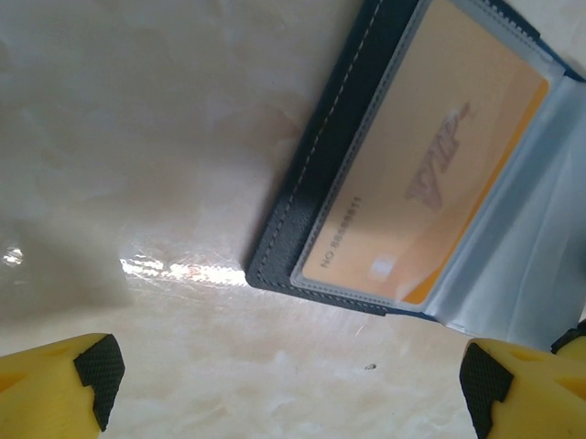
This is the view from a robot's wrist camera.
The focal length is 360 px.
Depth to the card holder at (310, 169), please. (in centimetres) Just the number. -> 10.8
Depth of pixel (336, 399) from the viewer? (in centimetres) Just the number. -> 15.5
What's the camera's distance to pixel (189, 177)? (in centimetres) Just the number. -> 9.9
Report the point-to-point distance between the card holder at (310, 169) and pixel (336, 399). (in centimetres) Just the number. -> 10.4
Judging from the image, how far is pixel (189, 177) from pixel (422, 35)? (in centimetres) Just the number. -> 7.9
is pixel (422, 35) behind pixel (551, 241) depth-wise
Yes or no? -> No
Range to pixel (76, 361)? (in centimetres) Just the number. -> 7.6
